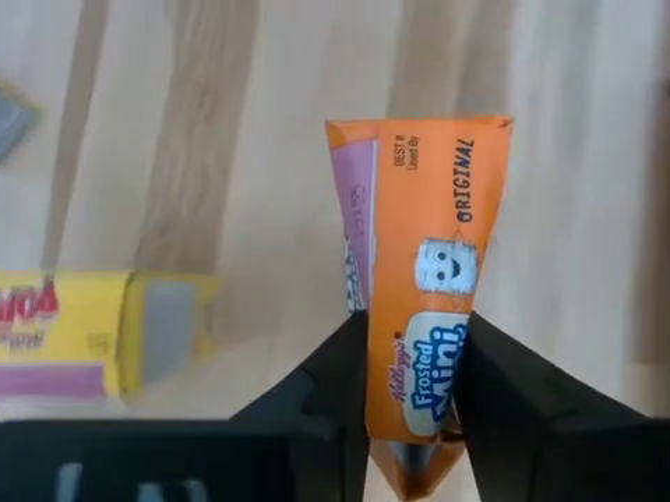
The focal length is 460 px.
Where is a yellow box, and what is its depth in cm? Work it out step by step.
Location: (30, 333)
Edges: (65, 272), (65, 395)
Size in the image = 395 - 272 = 123 px
True size ~ 3.9 cm
Distance = focal length * true size / size in the image = 460 * 3.9 / 123 = 14.6 cm
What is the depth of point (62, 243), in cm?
25.8
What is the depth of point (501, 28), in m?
0.286
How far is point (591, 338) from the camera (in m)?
0.278
